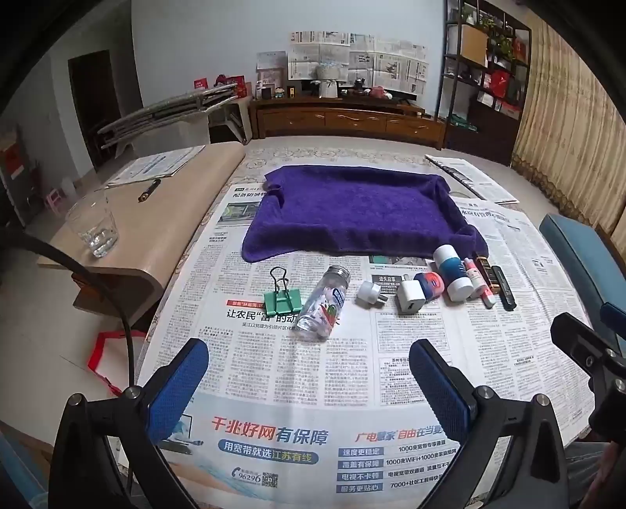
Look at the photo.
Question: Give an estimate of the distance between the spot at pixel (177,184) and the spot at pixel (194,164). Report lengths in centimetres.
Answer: 10.2 cm

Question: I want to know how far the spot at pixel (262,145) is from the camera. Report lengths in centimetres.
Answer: 185.4 cm

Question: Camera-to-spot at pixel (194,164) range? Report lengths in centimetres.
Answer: 48.9 cm

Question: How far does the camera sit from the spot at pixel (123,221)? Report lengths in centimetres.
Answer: 34.2 cm

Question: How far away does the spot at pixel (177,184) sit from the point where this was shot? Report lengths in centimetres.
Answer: 42.2 cm

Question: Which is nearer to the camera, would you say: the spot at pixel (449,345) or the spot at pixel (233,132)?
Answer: the spot at pixel (449,345)

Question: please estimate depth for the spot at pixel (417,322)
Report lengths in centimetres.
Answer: 26.1 cm

